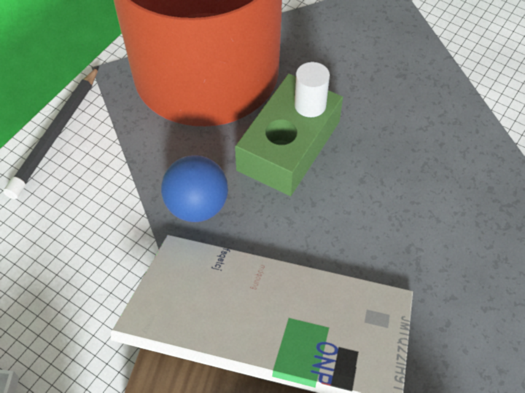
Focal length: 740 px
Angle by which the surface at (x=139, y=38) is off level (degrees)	90°
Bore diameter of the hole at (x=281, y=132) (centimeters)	2.1 cm
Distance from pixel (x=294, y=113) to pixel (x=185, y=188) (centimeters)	9.6 cm
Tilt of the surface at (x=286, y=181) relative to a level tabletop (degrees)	90°
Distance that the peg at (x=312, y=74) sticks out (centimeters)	3.0 cm
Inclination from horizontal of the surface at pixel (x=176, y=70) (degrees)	89°
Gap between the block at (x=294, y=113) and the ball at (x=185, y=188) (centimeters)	1.7 cm
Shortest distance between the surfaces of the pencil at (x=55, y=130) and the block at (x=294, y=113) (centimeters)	12.5 cm
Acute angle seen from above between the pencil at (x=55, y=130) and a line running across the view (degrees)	68°
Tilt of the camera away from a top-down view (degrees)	32°
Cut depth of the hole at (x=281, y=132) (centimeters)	2.3 cm
